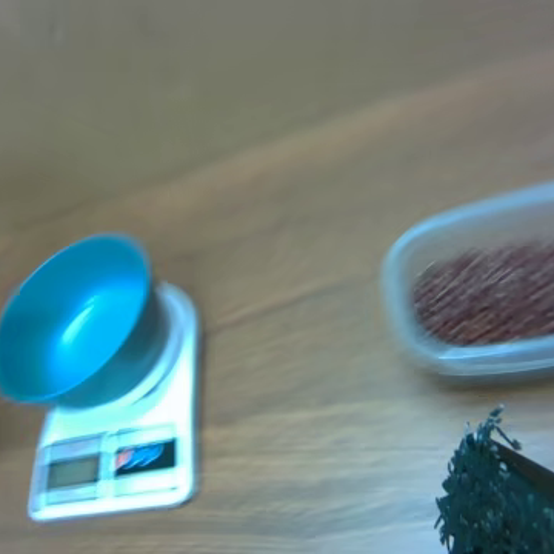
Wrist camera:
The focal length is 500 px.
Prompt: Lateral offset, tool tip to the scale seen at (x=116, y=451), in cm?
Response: For the fingers to line up with the scale seen at (x=116, y=451), the hand should shift 8.4 centimeters to the left.

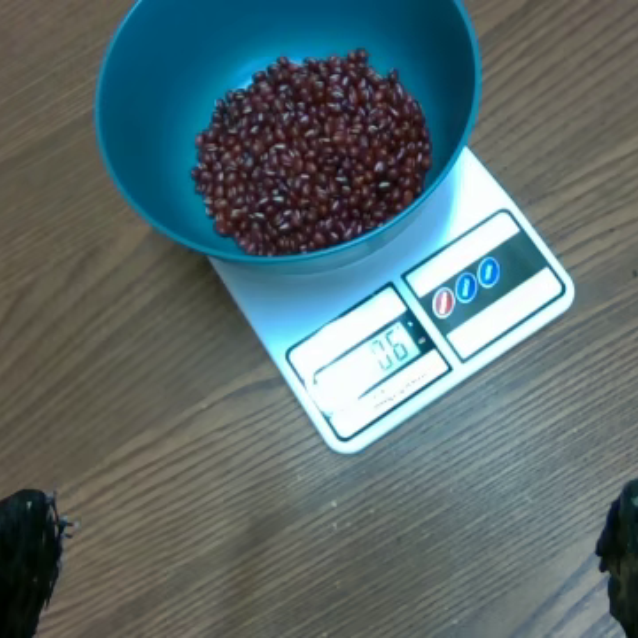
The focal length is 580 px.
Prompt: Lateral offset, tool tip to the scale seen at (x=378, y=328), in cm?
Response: For the fingers to line up with the scale seen at (x=378, y=328), the hand should shift 2.1 centimeters to the right.

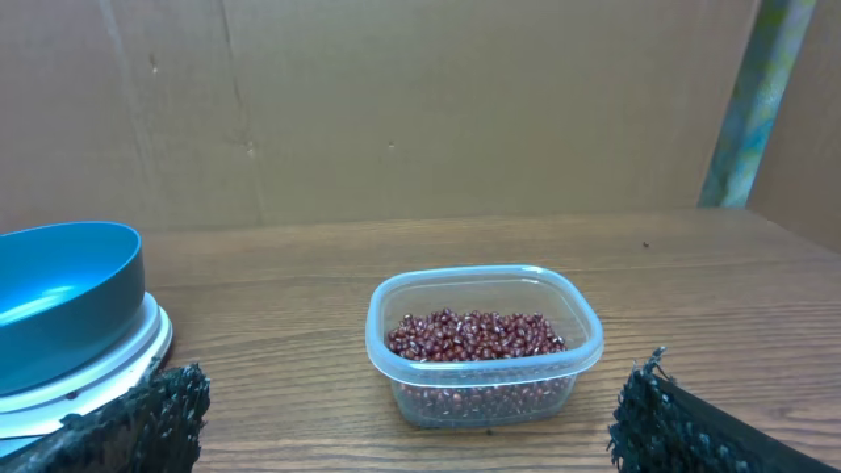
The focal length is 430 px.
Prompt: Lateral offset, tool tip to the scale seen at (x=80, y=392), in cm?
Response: For the fingers to line up with the scale seen at (x=80, y=392), the hand should shift 24.4 centimeters to the left.

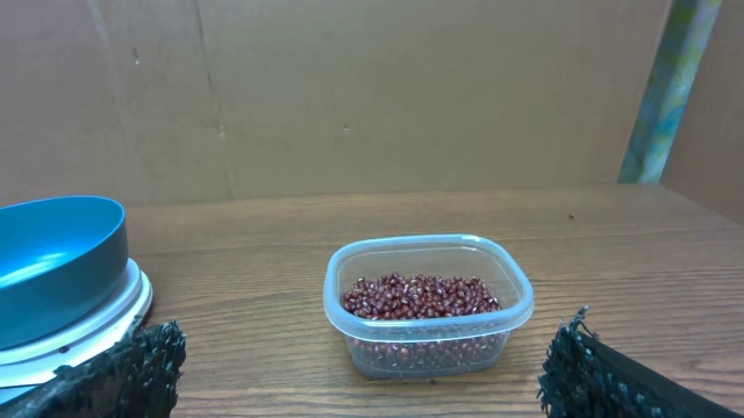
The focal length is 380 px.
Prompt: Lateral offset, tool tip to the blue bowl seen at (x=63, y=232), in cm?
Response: For the fingers to line up with the blue bowl seen at (x=63, y=232), the hand should shift 31.6 centimeters to the left.

